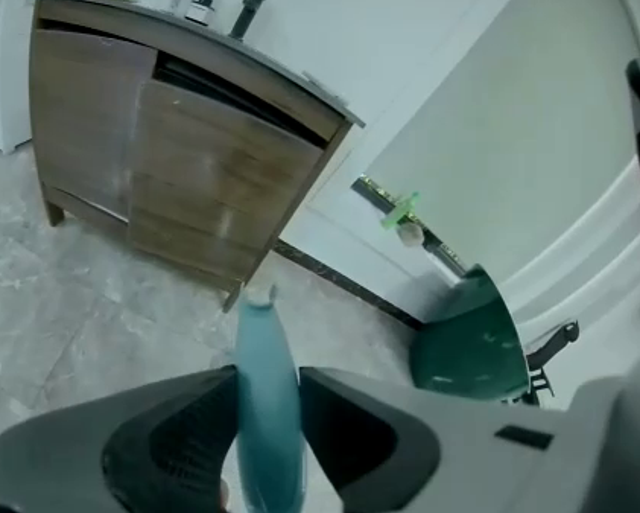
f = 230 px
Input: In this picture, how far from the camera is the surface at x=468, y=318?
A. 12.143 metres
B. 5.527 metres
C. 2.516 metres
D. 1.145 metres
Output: D
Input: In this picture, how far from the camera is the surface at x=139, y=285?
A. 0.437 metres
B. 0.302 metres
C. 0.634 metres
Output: C
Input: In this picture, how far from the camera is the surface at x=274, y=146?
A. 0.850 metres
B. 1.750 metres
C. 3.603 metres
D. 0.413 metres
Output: D
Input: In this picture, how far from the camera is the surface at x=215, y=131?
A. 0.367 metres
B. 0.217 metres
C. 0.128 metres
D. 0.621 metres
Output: A
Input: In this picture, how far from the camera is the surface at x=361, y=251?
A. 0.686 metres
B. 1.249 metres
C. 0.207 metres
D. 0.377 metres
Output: B
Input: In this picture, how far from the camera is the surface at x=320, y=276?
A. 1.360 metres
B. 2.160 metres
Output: A
